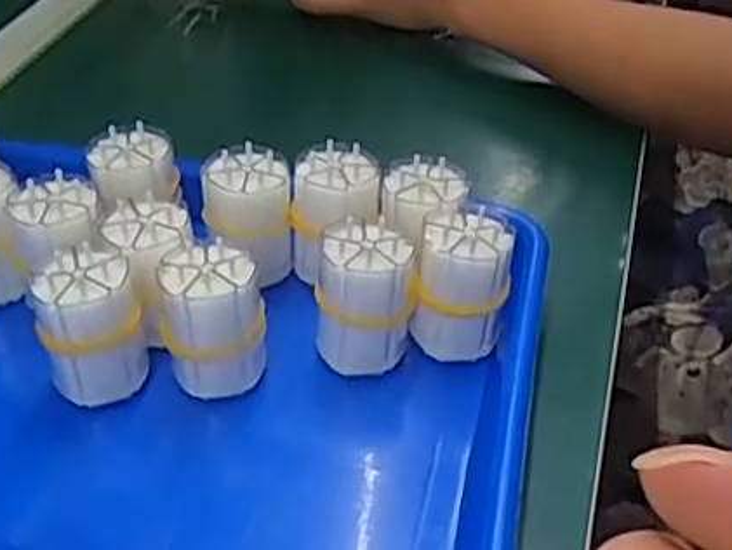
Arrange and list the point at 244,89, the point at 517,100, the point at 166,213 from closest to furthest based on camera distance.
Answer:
the point at 166,213, the point at 517,100, the point at 244,89

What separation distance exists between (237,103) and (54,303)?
349mm

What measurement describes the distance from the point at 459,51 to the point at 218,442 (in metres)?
0.349

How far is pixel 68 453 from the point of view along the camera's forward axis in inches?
16.48

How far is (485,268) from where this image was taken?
39.6cm

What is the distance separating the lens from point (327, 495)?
378 mm

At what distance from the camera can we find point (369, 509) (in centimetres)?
37.0

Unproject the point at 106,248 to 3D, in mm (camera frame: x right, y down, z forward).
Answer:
(-105, -11, 398)

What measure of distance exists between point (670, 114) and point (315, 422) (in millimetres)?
276

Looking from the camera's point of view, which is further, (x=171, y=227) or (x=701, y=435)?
(x=701, y=435)

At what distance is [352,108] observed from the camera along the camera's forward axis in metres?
0.659

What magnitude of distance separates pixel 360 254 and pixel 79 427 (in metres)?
0.146

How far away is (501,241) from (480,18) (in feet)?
0.886

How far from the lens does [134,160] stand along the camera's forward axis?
450mm

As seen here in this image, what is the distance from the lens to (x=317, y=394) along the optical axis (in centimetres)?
41.9

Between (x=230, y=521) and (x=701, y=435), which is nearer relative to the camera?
(x=230, y=521)

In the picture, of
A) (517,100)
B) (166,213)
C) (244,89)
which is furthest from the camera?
(244,89)

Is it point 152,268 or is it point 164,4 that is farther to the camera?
point 164,4

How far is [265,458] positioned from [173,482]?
0.038m

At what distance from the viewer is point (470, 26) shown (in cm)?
63.5

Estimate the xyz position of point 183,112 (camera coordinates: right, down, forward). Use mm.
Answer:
(-131, -117, 709)

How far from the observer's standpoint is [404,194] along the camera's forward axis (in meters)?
0.428

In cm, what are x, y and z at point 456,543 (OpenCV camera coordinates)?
(3.4, 10.1, 36.6)
